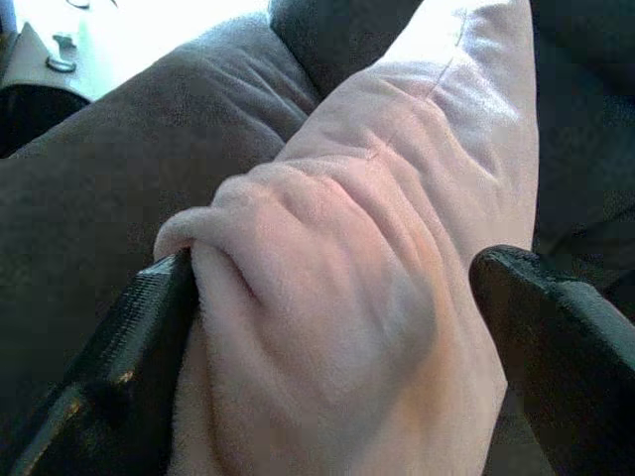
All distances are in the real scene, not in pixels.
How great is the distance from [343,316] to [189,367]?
0.03m

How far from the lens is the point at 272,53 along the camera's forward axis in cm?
47.3

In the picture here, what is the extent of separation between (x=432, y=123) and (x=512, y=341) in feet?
0.39

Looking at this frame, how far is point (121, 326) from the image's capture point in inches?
2.55

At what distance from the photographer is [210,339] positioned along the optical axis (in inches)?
2.92

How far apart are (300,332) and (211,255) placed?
2.4cm

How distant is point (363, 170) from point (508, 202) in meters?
0.10

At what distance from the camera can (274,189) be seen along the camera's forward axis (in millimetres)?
93

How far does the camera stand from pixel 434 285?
114mm

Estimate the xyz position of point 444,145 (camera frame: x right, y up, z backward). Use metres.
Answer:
(0.053, 0.042, -0.174)

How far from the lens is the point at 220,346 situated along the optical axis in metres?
0.07

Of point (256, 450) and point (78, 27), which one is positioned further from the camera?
point (78, 27)

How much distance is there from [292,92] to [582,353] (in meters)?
0.45

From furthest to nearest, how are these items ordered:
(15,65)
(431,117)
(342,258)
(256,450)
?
(15,65), (431,117), (342,258), (256,450)

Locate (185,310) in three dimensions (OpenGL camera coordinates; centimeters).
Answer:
(-2.6, -1.3, -7.5)

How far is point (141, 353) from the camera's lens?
0.06 m

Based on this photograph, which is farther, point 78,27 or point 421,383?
point 78,27

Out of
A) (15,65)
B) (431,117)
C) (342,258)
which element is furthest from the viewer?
(15,65)

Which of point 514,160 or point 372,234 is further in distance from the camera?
point 514,160

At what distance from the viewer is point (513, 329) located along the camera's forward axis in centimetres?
8.3

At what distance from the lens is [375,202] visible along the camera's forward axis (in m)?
0.11

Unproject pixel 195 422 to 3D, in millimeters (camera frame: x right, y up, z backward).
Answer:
(-23, -32, -71)
